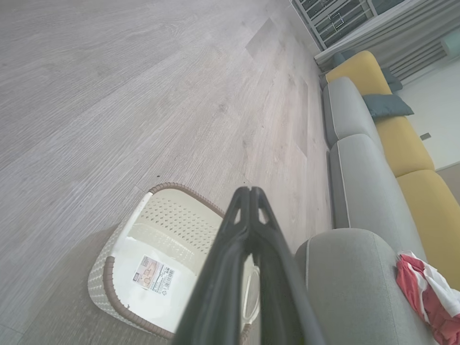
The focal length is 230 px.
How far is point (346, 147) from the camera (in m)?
1.82
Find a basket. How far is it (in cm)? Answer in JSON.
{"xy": [150, 261], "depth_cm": 49.2}
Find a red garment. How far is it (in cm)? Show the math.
Position in the image: (440, 307)
Endpoints: (414, 310), (448, 285)
Size in pixels = sqrt((448 - 414)**2 + (310 - 285)**2) = 42 px
Physical size ~ 11.1 cm
Depth = focal length * physical size / size in pixels = 230 * 11.1 / 42 = 60.8 cm
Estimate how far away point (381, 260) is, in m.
0.66
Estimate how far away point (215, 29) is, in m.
1.28
